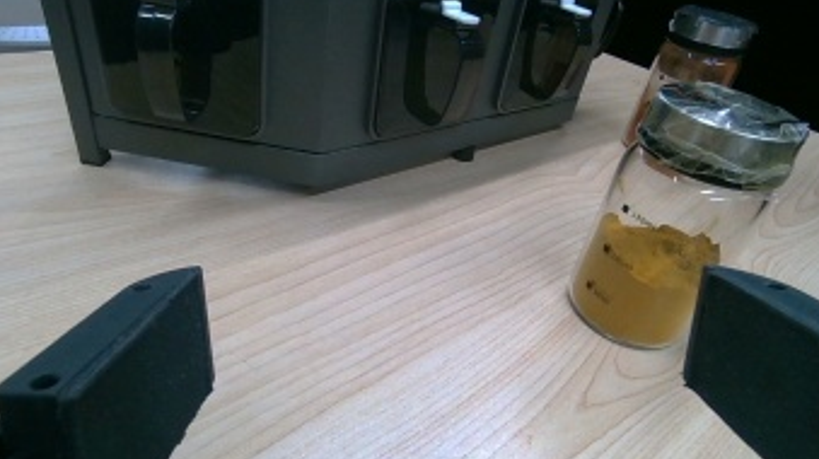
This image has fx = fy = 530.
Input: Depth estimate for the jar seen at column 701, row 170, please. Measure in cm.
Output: 19.5 cm
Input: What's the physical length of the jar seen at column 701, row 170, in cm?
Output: 11.4 cm
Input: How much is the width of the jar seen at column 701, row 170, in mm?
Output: 56 mm
